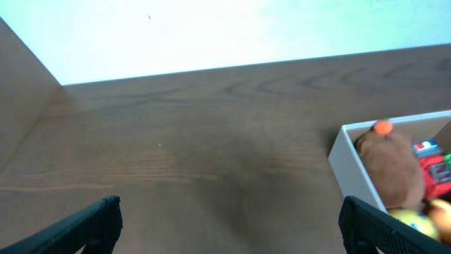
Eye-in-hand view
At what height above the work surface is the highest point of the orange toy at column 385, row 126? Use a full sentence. The top of the orange toy at column 385, row 126 is 107 millimeters above the work surface.
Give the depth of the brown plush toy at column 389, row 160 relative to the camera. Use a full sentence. The scene depth at the brown plush toy at column 389, row 160 is 317 millimeters.
